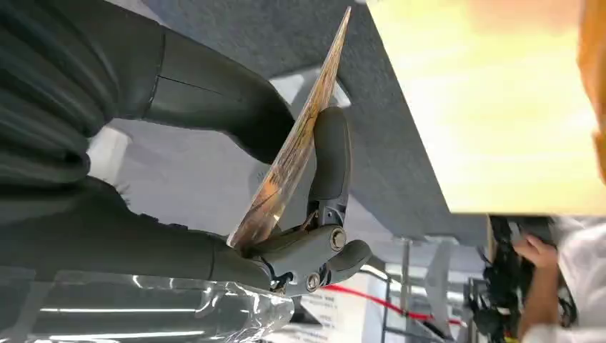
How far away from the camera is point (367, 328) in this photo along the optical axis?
15.434 feet

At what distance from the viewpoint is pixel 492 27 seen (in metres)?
0.215

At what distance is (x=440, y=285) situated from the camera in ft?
10.236

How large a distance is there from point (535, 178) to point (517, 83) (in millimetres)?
193

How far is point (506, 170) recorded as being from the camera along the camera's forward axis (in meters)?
0.384

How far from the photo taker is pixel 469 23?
21.5 centimetres

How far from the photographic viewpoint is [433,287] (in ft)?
10.289

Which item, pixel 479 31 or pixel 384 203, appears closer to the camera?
pixel 479 31

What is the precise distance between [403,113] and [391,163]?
584 mm

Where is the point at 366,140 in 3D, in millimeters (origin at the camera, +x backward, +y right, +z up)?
(-1818, 372, 195)

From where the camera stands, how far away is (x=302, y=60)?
4.341ft

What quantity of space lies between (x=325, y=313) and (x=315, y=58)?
445.0cm

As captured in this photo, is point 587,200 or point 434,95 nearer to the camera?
point 434,95

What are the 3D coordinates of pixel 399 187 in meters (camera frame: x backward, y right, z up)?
(-2.365, 0.731, -0.107)

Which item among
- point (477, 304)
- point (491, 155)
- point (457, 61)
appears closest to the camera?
point (457, 61)

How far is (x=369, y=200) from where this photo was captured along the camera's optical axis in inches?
109.45

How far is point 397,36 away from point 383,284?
575.2cm

